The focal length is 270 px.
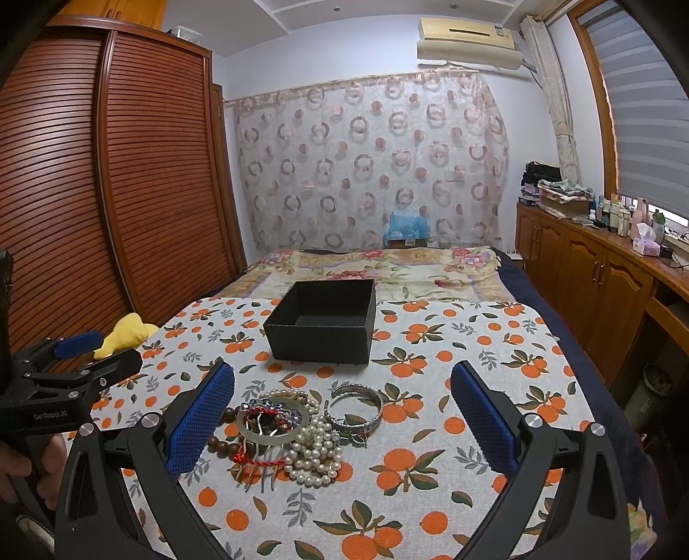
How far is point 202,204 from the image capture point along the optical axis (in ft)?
3.822

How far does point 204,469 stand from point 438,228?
219.4 cm

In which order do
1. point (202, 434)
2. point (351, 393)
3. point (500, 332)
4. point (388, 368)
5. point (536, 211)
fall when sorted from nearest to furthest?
point (202, 434), point (351, 393), point (388, 368), point (500, 332), point (536, 211)

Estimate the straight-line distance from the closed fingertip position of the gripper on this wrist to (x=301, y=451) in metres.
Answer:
0.133

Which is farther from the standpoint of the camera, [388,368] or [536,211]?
[536,211]

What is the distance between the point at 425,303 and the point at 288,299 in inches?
8.63

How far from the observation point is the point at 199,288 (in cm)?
117.0

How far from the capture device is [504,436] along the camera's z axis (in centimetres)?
6.1

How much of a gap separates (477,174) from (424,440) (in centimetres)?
213.9

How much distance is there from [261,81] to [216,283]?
190.2 centimetres

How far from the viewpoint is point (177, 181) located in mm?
967

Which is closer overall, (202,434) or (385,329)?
(202,434)

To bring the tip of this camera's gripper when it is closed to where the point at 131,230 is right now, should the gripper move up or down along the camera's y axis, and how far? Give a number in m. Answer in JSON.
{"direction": "up", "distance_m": 0.265}

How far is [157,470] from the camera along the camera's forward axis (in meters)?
0.043

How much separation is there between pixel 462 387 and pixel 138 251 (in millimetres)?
1102

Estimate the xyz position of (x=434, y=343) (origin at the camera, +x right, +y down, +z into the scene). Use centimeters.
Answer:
(12.1, 7.0, 33.3)

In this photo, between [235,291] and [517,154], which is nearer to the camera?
[235,291]

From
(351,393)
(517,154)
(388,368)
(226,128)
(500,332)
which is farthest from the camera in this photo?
(226,128)

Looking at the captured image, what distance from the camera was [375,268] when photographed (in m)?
1.379

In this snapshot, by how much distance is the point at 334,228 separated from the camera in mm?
2233

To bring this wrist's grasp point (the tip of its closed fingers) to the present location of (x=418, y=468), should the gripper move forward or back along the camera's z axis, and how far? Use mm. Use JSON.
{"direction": "forward", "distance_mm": 55}

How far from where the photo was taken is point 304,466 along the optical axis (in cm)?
19.5

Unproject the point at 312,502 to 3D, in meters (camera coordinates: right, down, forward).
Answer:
(-0.025, 0.172, 0.165)

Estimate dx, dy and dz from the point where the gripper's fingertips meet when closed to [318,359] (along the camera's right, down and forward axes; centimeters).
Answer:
(-3.2, 5.0, 19.7)

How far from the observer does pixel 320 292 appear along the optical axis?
0.421 metres

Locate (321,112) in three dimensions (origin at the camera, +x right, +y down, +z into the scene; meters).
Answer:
(-0.182, -1.467, 1.828)

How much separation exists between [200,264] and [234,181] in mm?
1339
